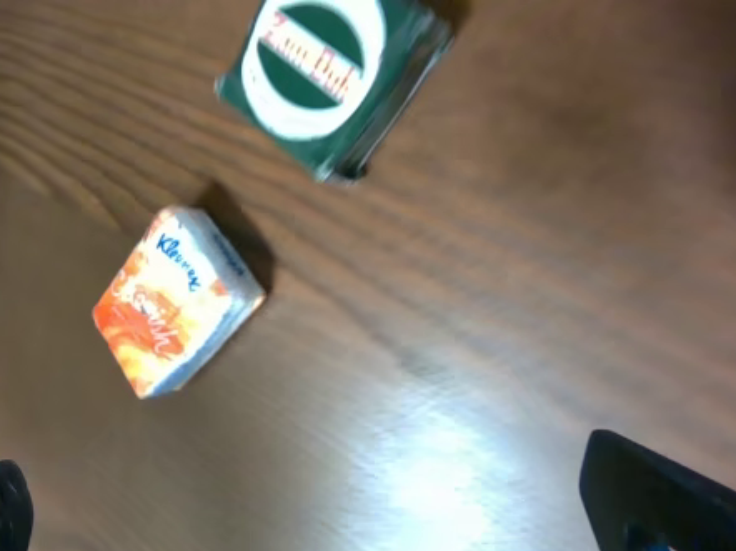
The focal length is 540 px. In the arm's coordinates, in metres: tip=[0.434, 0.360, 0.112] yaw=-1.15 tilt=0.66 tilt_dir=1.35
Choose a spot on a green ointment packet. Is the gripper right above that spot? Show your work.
Green ointment packet: at (322, 80)
Spot straight below the gripper: (461, 380)
Error right in the picture ~ -0.041 m
Error up in the picture ~ 0.104 m
Picture right, in the arm's axes = (cos(yaw), sin(yaw)) = (cos(-1.15), sin(-1.15)) = (0.408, -0.913)
Picture up, in the arm's axes = (-sin(yaw), cos(yaw)) = (0.913, 0.408)
Move = error right * picture right + error up * picture up = -0.041 * (0.408, -0.913) + 0.104 * (0.913, 0.408) = (0.078, 0.080) m
Target = tip + move = (0.434, 0.360) + (0.078, 0.080) = (0.512, 0.440) m
Distance to move = sqrt(0.078**2 + 0.080**2) = 0.112 m
Lined up (within 0.02 m)? 0.112 >= 0.02, so no
